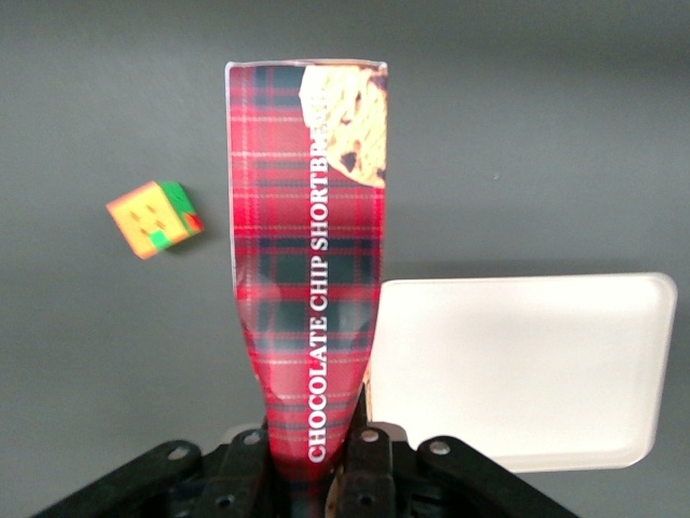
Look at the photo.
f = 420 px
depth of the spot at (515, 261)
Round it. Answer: The camera is 50 centimetres from the spot at (515, 261).
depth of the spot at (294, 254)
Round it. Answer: The camera is 11 centimetres from the spot at (294, 254).
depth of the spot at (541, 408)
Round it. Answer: The camera is 54 centimetres from the spot at (541, 408).
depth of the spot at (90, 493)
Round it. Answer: The camera is 9 centimetres from the spot at (90, 493).
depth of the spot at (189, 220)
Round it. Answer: The camera is 44 centimetres from the spot at (189, 220).
